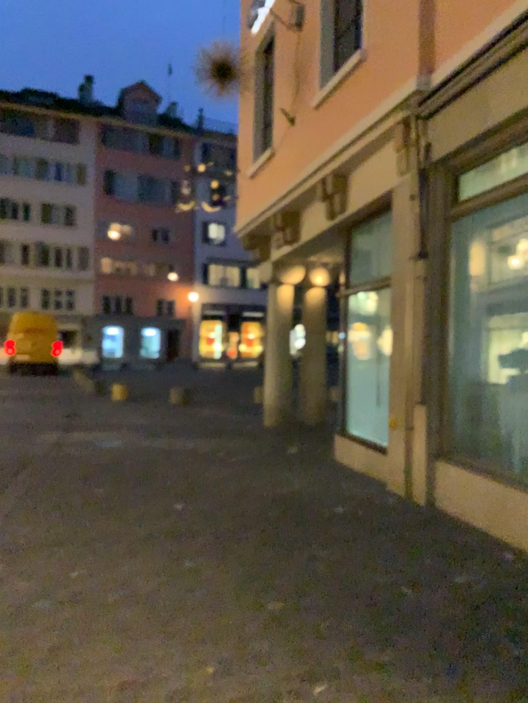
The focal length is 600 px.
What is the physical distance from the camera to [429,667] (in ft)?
8.00

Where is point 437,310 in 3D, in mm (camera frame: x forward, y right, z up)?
(4941, 1448, 279)

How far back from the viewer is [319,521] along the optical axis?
451cm

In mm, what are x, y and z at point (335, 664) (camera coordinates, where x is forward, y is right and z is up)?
(2463, 301, -1330)

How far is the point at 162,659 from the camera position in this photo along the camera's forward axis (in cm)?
251

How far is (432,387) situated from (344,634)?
8.61 ft

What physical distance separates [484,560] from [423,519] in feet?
3.10

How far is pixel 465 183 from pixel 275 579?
3.32 meters

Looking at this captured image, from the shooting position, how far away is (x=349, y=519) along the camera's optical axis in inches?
180

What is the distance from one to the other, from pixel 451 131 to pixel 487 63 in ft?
1.94

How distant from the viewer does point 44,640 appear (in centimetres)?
271

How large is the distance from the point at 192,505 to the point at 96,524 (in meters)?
0.86

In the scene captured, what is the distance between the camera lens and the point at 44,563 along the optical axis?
3.66 metres

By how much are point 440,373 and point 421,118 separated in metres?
2.15

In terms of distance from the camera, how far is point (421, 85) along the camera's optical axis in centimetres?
486

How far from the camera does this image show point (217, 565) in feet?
11.8

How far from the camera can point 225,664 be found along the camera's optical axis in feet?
8.08

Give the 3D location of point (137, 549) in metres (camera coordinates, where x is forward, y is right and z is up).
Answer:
(3.89, -0.82, -1.35)
